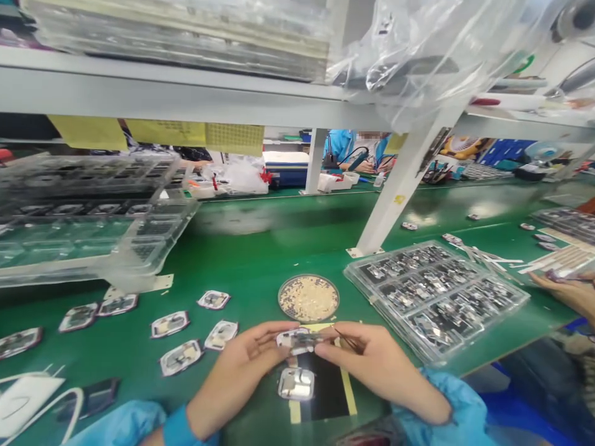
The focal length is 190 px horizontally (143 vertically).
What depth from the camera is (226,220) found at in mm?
656

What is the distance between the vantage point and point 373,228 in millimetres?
415

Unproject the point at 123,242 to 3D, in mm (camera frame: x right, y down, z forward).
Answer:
(-259, 38, 307)

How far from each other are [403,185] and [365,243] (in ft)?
0.68

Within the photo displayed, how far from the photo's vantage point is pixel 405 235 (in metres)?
0.61

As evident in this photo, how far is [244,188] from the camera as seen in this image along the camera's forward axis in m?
0.74

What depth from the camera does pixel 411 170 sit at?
0.31 metres

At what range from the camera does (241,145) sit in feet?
1.93

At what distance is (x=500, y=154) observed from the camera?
3965 millimetres

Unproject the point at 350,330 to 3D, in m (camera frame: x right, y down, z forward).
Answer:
(0.069, 0.184, 0.246)

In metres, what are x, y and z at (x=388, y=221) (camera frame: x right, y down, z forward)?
(0.193, -0.005, 0.396)

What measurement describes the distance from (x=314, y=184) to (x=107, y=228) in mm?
616

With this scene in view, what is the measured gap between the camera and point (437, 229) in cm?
64.3

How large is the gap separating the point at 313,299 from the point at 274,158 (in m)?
0.74

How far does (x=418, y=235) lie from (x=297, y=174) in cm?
56.6

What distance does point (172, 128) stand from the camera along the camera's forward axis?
52.9 centimetres
